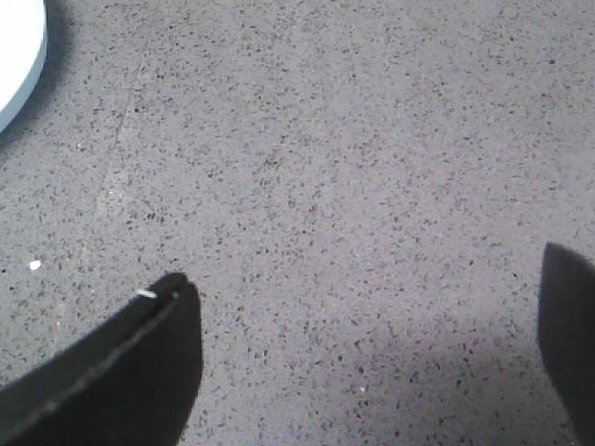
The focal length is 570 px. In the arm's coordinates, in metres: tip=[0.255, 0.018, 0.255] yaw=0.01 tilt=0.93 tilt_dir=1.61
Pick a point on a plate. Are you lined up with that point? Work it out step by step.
Plate: at (20, 27)
Going straight down, the gripper lands at: (389, 419)
Error right in the image ~ -0.209 m
Error up in the image ~ 0.210 m
Image right, in the arm's axes = (cos(yaw), sin(yaw)) = (cos(0.01), sin(0.01)) = (1.000, 0.010)
Image up, in the arm's axes = (-sin(yaw), cos(yaw)) = (-0.010, 1.000)
Move = error right * image right + error up * image up = -0.209 * (1.000, 0.010) + 0.210 * (-0.010, 1.000) = (-0.211, 0.208) m
Target = tip + move = (0.255, 0.018) + (-0.211, 0.208) = (0.044, 0.226) m
Length of the move = sqrt((-0.211)**2 + 0.208**2) = 0.296 m
Lined up (within 0.02 m)? 0.296 >= 0.02, so no
